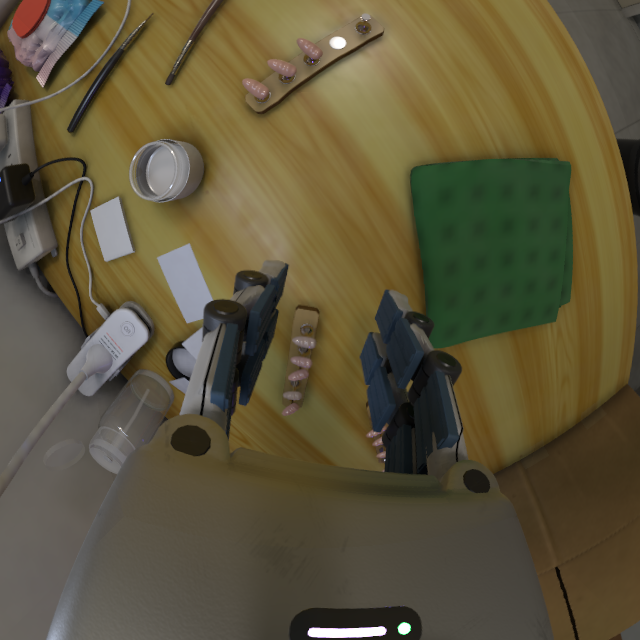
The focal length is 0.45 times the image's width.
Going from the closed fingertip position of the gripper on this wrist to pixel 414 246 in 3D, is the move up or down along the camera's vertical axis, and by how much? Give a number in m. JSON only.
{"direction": "up", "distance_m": 0.064}

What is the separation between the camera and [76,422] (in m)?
0.216

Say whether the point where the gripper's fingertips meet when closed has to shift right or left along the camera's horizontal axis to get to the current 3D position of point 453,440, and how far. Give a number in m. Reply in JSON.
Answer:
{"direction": "right", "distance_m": 0.032}

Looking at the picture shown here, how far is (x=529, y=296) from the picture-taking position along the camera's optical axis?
0.218 meters

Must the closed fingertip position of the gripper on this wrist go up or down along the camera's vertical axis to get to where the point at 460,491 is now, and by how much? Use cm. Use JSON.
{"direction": "down", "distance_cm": 3.2}

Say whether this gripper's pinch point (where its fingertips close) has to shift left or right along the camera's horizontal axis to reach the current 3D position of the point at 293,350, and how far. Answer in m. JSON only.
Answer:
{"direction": "left", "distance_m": 0.027}

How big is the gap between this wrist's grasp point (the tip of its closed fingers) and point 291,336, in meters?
0.105

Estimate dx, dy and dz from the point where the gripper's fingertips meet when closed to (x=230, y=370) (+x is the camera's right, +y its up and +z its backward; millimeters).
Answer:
(-27, -8, 77)

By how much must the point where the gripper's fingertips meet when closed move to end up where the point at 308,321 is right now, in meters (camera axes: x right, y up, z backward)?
(-0.013, 0.004, -0.093)

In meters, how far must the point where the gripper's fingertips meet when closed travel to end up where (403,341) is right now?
0.045

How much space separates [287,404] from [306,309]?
109 mm

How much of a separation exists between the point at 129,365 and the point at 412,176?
1.122 feet

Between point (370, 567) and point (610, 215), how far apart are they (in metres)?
0.367

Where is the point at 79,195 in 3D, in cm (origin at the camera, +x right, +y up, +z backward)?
(-23.4, 12.1, -19.5)

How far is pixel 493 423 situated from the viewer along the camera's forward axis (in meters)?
0.310

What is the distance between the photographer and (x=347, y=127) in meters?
0.177

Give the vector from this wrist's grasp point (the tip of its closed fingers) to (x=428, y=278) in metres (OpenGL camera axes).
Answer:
(0.082, 0.038, -0.068)

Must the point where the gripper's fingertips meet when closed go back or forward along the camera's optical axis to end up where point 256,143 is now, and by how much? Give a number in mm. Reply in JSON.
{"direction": "forward", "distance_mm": 35}

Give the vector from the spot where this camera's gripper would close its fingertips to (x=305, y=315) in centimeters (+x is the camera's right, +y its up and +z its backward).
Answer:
(-1.5, 0.9, -9.0)

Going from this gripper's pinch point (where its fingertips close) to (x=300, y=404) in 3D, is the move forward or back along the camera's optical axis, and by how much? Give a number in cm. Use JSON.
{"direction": "forward", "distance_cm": 13.7}
